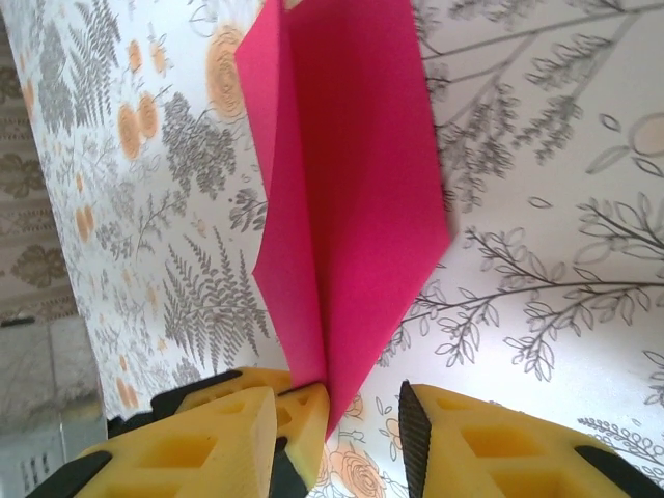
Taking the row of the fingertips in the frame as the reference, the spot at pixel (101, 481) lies below it.
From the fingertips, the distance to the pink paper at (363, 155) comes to 0.085m.
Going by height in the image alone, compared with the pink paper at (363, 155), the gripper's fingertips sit lower.
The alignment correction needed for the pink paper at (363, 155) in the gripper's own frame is 0.009m right and 0.041m up.
